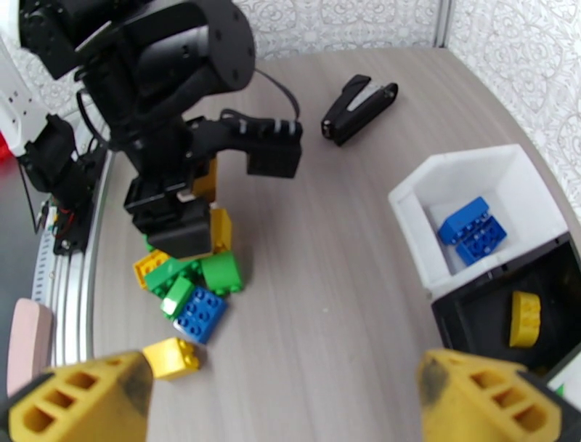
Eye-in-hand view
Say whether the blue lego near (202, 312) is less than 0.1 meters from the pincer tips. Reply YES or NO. NO
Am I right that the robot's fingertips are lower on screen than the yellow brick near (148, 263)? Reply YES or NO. YES
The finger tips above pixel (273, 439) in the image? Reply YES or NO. YES
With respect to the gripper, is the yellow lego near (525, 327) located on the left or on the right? right
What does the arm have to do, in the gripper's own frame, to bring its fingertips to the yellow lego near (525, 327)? right: 0.245 meters, down: 0.112 meters and forward: 0.089 meters
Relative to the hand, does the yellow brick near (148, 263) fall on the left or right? left
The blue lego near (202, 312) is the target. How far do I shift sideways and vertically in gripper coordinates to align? left: 0.082 meters and down: 0.115 meters
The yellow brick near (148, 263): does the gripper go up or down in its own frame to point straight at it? down
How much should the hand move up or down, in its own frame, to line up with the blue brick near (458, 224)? down: 0.044 meters
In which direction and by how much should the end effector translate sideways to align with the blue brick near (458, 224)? right: 0.175 meters
